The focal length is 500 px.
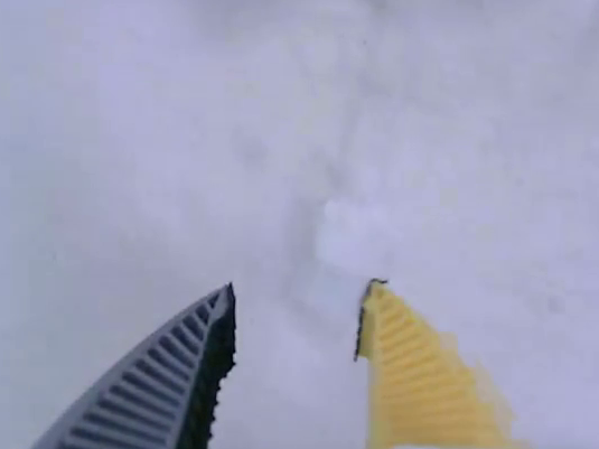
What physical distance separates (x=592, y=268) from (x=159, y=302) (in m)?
0.161

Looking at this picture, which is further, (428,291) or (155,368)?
(428,291)

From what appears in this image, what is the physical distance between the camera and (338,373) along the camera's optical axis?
19.8 centimetres

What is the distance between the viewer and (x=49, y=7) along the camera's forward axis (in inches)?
7.71

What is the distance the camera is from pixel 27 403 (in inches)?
9.85

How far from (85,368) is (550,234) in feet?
0.665

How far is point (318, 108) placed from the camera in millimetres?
175

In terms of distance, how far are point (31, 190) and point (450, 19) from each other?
0.593ft

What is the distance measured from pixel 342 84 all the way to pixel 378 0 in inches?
1.09

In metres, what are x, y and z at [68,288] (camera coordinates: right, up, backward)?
(-0.104, -0.029, -0.225)

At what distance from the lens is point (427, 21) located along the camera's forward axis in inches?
6.29

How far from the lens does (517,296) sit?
174 millimetres

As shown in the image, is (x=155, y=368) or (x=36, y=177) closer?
(x=155, y=368)

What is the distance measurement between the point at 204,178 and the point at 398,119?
0.246ft

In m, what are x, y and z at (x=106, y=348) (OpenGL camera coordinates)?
(-0.087, -0.056, -0.226)

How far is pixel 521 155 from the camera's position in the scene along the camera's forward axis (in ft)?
0.534

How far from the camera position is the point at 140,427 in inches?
3.31

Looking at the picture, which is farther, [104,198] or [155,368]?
[104,198]

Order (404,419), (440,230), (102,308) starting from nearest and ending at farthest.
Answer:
1. (404,419)
2. (440,230)
3. (102,308)

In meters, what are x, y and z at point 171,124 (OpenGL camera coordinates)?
(-0.049, 0.038, -0.192)

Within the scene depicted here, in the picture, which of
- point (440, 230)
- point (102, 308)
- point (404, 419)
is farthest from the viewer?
point (102, 308)

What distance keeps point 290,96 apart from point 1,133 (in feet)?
0.435

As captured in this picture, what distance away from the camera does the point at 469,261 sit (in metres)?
0.175
